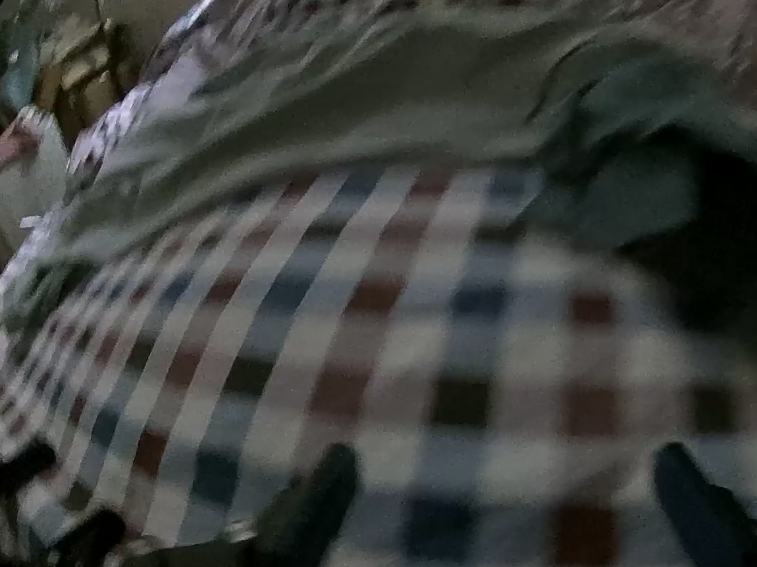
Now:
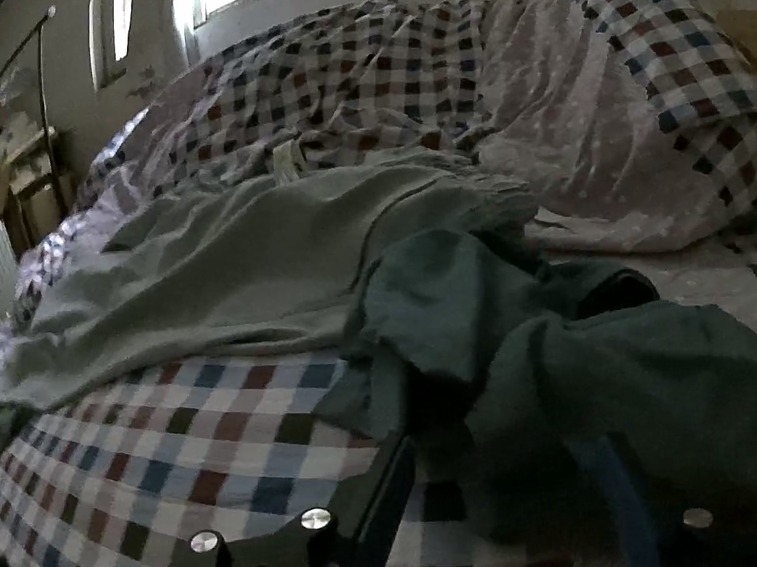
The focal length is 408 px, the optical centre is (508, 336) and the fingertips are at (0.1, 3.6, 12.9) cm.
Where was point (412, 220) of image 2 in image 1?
[615, 54]
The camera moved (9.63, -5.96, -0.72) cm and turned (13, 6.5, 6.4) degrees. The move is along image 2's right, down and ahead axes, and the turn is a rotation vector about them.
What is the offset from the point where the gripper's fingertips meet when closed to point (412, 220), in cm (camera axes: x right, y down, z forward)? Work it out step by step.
In image 1: (615, 54)
Lens distortion: too large to triangulate
Estimated depth ≈ 29.1 cm
Right of the camera ≈ -7.2 cm
Down from the camera ≈ -8.7 cm
From the fingertips = (right, down, depth) - fingertips = (-7.2, -8.7, 29.1) - (0.1, 3.6, 12.9) = (-7.3, -12.3, 16.2) cm
Would closing now pinch that exact spot? no
